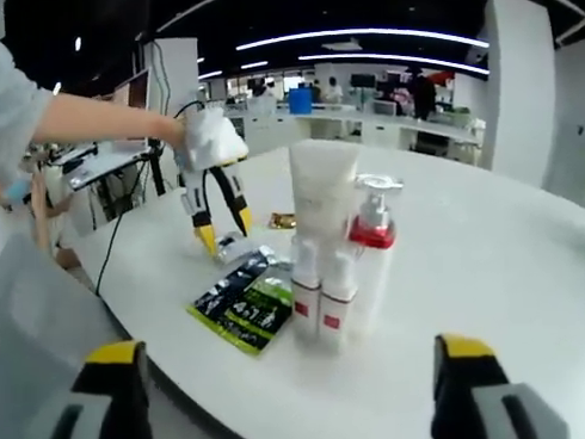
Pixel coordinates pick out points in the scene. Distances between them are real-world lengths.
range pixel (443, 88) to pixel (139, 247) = 589.4 cm
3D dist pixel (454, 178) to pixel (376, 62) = 517.3 cm
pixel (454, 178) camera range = 71.0 cm
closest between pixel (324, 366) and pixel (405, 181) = Pixel (324, 366)
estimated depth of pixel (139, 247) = 41.2 cm
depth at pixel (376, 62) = 447.7 cm
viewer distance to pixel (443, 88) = 413.9 cm
